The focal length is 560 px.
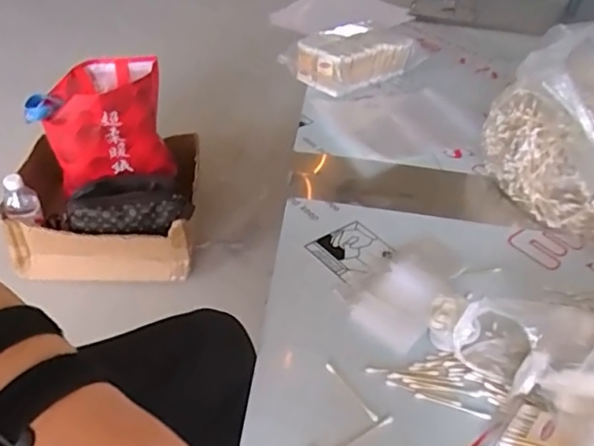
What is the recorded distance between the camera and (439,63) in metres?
1.222

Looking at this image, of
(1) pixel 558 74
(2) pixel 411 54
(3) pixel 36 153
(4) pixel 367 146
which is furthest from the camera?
(3) pixel 36 153

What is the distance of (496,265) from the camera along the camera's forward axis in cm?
67.8

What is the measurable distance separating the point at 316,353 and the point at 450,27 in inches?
40.27

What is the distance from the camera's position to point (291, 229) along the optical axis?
0.710 m

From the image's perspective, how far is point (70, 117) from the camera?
109.4cm

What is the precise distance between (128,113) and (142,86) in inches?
3.85

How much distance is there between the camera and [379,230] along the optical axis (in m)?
0.713

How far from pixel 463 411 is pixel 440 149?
482mm

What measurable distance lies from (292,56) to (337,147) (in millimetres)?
252

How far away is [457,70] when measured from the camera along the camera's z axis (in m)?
1.188

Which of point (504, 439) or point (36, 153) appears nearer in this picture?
point (504, 439)

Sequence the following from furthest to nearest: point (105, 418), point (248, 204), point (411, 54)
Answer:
1. point (248, 204)
2. point (411, 54)
3. point (105, 418)

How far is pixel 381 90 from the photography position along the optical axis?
3.390 ft

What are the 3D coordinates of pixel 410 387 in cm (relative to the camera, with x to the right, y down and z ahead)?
(10.8, 15.7, 53.8)

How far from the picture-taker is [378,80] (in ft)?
3.422

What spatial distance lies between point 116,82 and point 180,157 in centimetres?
22.0

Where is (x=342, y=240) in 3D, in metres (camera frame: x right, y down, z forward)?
(0.056, 0.022, 0.689)

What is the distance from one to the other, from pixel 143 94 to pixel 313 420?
0.887 metres

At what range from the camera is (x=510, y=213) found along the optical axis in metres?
0.788

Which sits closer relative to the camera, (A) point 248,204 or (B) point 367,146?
(B) point 367,146

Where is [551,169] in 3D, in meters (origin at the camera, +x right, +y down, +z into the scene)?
(0.348, -0.074, 0.764)
